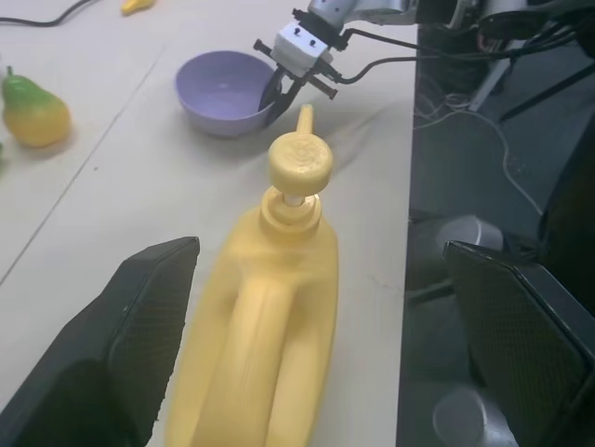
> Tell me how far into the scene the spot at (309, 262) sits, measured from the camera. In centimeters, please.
Around 19.7 centimeters.
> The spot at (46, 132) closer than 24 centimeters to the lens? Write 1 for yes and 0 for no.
0
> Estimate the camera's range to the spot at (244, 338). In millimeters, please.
Roughly 162 millimeters from the viewpoint.
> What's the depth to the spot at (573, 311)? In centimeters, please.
6.3 centimeters from the camera.
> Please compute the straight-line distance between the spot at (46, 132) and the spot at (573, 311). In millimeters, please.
484 millimeters
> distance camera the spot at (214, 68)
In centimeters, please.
Looks like 46.3 centimeters.
